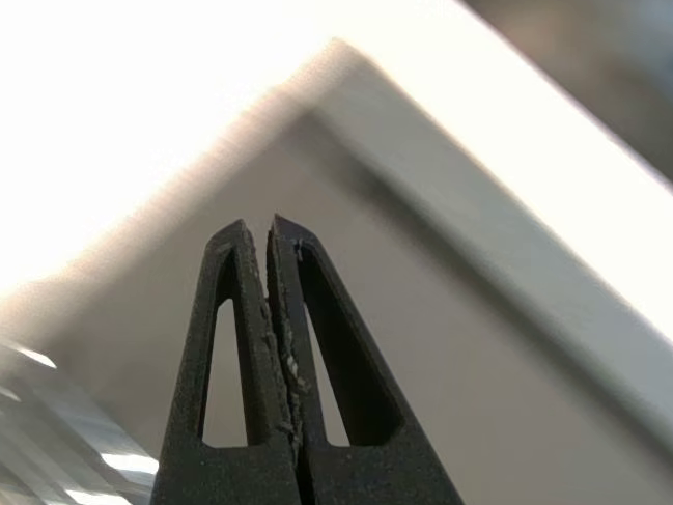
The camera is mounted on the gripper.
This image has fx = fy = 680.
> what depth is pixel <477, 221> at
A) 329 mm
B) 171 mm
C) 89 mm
A) 329 mm
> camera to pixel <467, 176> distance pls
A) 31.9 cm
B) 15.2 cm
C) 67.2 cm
A) 31.9 cm
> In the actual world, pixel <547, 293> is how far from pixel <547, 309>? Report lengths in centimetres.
0.9 cm.
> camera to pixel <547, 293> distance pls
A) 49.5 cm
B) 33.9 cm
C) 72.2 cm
B) 33.9 cm
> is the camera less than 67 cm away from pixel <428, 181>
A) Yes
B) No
A) Yes
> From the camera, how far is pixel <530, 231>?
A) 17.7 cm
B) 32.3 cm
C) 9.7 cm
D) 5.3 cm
B) 32.3 cm
